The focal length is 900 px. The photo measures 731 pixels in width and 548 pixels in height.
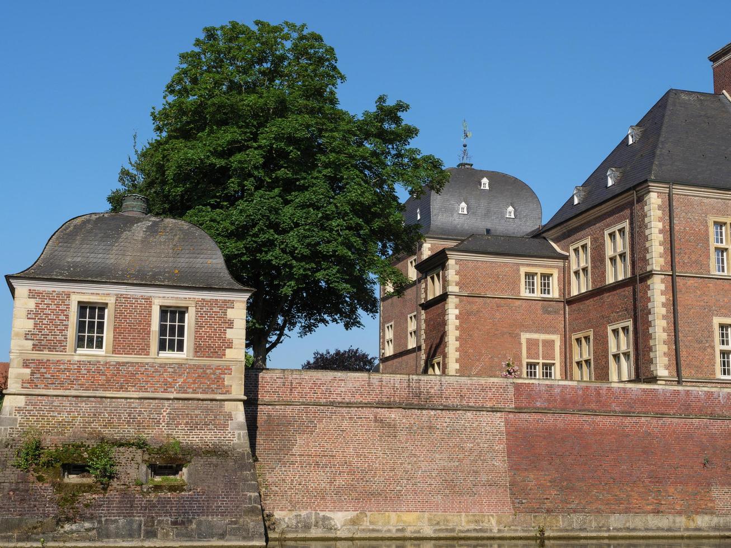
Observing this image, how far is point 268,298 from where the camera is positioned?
32.1m

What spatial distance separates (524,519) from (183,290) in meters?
10.7

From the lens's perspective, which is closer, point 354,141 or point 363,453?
point 363,453

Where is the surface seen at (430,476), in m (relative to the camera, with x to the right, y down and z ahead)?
(1.69, 5.27, 23.53)

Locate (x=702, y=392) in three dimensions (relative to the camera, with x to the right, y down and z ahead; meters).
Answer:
(9.79, 3.45, 26.20)

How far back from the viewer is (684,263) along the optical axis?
30.4m

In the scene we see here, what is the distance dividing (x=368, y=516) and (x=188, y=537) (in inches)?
199

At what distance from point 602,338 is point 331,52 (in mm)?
14219

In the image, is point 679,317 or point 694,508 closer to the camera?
point 694,508

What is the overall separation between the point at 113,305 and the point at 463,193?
3312 centimetres

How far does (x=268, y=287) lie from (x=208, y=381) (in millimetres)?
10545

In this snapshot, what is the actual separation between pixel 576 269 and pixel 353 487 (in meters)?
16.1

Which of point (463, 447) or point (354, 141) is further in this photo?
point (354, 141)

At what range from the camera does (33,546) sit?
1862cm

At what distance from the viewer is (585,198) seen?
36.1 meters

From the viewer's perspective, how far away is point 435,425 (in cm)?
2398

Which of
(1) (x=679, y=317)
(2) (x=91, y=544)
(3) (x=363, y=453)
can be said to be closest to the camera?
(2) (x=91, y=544)

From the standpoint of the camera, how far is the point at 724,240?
31234 millimetres

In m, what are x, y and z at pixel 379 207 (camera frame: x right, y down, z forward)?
(0.47, -2.23, 30.11)

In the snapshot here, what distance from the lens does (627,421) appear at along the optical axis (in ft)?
82.9

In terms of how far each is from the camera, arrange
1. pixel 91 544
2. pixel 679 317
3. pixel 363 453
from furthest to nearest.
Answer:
pixel 679 317 → pixel 363 453 → pixel 91 544

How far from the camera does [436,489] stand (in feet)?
76.9

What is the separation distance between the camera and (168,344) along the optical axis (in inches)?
829
